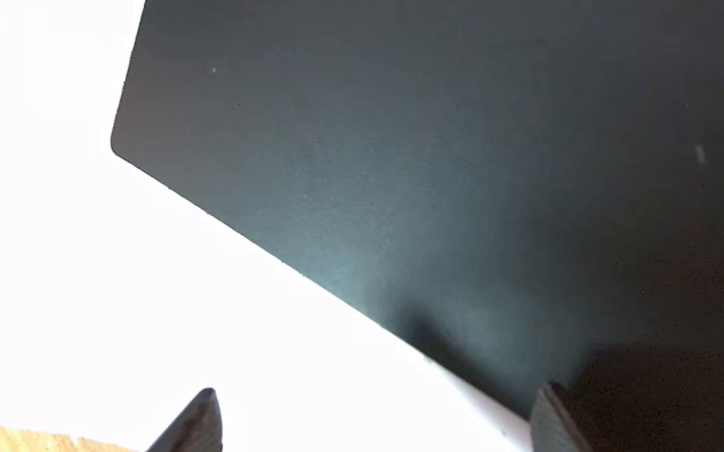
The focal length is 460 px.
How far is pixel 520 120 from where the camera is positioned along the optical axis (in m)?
0.105

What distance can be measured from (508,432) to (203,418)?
6.9 centimetres

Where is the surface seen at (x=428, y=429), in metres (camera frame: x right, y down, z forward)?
(0.017, 0.047, 0.127)

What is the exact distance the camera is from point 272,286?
15.0 cm

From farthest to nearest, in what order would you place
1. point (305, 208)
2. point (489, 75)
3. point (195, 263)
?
1. point (195, 263)
2. point (305, 208)
3. point (489, 75)

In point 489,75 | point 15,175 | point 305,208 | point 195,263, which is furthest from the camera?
point 15,175

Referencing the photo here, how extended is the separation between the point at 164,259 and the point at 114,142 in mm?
52

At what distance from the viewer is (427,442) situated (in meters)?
0.127

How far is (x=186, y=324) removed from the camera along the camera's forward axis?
0.173 m

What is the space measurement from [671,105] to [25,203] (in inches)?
10.42

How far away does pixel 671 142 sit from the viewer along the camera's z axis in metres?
0.090

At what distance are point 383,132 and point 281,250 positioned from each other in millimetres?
49

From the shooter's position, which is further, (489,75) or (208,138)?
(208,138)

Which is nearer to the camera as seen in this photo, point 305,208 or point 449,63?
point 449,63

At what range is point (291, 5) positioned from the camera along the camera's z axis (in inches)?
5.37

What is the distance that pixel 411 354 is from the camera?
12.7 cm

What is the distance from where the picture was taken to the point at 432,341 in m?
0.123

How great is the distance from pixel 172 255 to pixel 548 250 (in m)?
0.131

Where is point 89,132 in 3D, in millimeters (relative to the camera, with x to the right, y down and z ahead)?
(-116, -39, 198)

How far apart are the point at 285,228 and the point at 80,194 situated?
115 mm

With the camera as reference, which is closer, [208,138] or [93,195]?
[208,138]

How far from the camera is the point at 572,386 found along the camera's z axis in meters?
0.106

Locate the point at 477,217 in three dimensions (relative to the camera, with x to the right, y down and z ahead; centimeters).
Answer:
(2.8, -0.3, 11.3)
